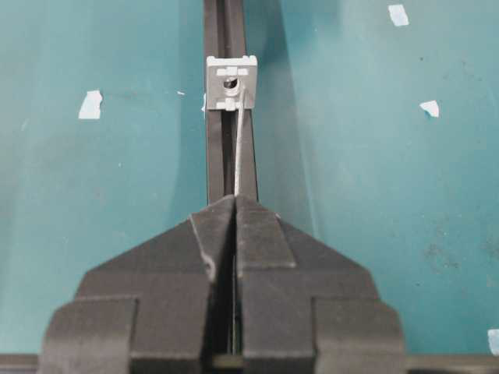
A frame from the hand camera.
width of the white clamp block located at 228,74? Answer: About 20 mm, judging by the image.
